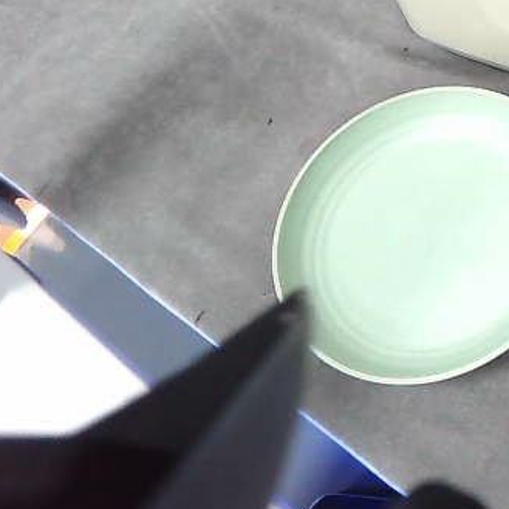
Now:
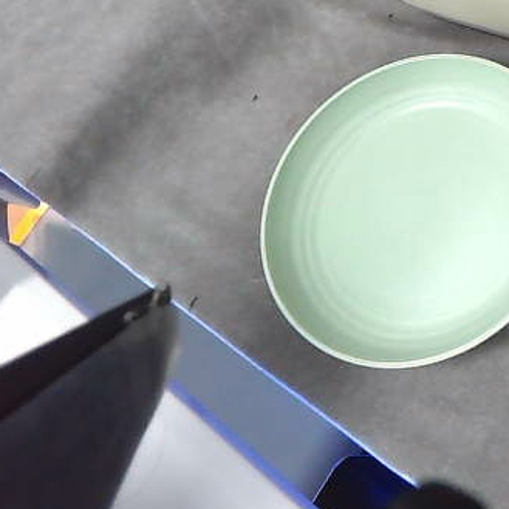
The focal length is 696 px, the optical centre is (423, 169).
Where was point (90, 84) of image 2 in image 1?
[106, 101]
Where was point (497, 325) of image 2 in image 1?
[502, 347]
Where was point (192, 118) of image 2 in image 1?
[206, 138]
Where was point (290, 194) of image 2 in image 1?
[301, 214]
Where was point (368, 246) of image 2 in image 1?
[377, 267]
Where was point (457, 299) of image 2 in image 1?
[463, 321]
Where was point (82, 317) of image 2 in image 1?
[86, 328]
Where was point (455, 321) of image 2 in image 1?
[461, 342]
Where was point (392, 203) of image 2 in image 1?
[401, 226]
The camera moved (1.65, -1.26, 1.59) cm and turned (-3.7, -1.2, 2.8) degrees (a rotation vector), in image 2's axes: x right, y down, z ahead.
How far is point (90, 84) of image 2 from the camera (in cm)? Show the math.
In image 1: (106, 101)
Lens distortion: small
Corrected for the turn = (106, 101) rotated by (3.7, 1.2, -2.8) degrees = (117, 71)
Shift in x = 117 − 90 = 27 px
Pixels from centre = 117 − 423 = -306 px
Depth = (focal length × move right − pixels from centre × move ahead) ÷ shift = (696 × 1.65 − (-306) × 1.59) ÷ 27 = (1148.4 − (-486.54)) ÷ 27 = 1634.94 ÷ 27 = 60.6 cm
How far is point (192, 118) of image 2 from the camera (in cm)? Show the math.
In image 1: (206, 138)
Lens distortion: small
Corrected for the turn = (206, 138) rotated by (3.7, 1.2, -2.8) degrees = (219, 103)
Shift in x = 219 − 192 = 27 px
Pixels from centre = 219 − 423 = -204 px
Depth = (focal length × move right − pixels from centre × move ahead) ÷ shift = (696 × 1.65 − (-204) × 1.59) ÷ 27 = (1148.4 − (-324.36)) ÷ 27 = 1472.76 ÷ 27 = 54.5 cm
